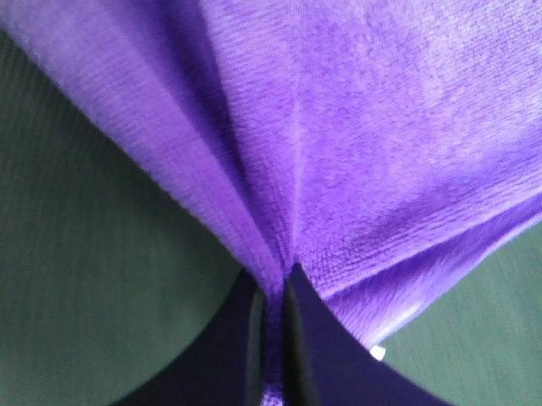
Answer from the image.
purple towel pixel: <364, 127>
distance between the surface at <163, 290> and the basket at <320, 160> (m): Not in frame
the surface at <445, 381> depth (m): 0.200
